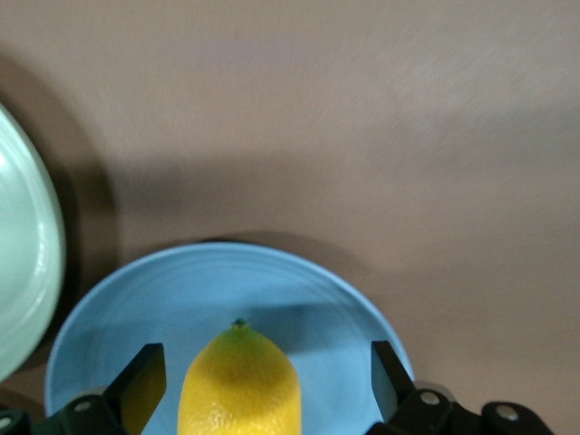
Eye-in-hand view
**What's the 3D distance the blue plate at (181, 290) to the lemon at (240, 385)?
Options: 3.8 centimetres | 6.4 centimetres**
6.4 centimetres

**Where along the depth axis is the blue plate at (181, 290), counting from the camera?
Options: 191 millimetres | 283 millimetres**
191 millimetres

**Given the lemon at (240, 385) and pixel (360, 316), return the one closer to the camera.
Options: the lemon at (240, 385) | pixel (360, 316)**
the lemon at (240, 385)

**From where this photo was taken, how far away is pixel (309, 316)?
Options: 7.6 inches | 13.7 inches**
7.6 inches

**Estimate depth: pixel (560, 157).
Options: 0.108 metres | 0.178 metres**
0.178 metres

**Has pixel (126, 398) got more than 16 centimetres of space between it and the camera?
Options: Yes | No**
No

